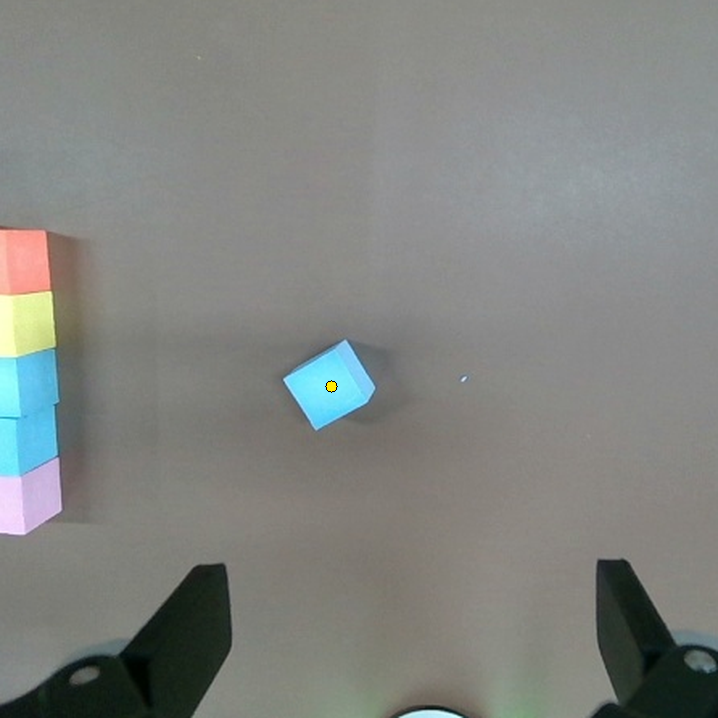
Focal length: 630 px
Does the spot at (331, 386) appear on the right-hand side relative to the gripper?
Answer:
No
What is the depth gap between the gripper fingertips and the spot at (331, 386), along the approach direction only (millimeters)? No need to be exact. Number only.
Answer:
434
